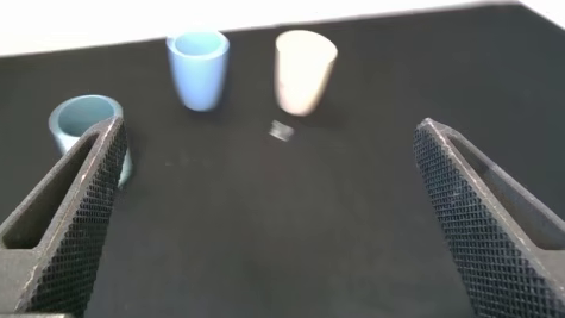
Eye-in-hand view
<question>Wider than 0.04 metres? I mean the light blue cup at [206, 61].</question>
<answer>yes</answer>
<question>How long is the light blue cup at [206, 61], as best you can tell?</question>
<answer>0.112 metres</answer>
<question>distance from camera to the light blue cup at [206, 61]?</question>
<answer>0.499 metres</answer>
